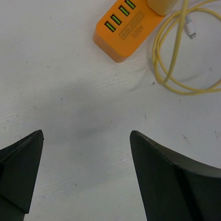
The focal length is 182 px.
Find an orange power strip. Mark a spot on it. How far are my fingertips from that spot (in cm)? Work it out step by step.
Where the fingertips would meet: at (86, 135), depth ≈ 14.9 cm
Orange power strip: at (123, 30), depth ≈ 18.9 cm
Ahead = object depth − fingertip depth = 18.9 − 14.9 = 4.0 cm
Right of the fingertips ≈ 3.9 cm
Down from the fingertips ≈ -10.5 cm
Total distance = √(ahead² + right² + down²) = √(4.0² + 3.9² + (-10.5)²) = 11.9 cm
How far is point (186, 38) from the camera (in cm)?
22.2
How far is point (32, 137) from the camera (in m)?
0.12
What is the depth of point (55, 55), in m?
0.22
